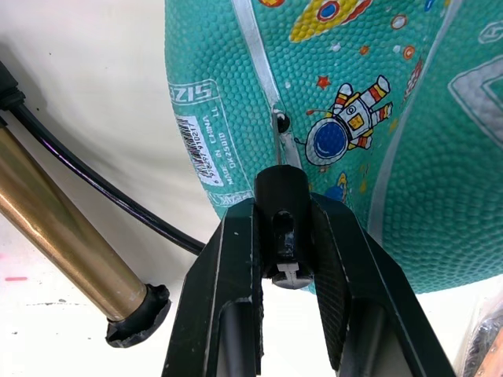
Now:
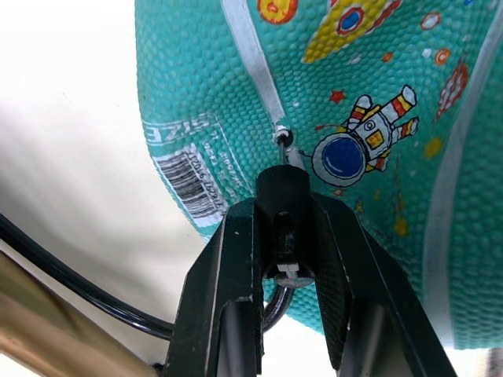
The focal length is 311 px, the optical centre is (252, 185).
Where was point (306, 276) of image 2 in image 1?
on the gripper
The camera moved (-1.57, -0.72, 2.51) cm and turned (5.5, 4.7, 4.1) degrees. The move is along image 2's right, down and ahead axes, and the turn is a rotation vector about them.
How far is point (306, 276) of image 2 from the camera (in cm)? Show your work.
Match in image 1: it moves with the camera, so can't triangulate
Depth ~ 8.6 cm
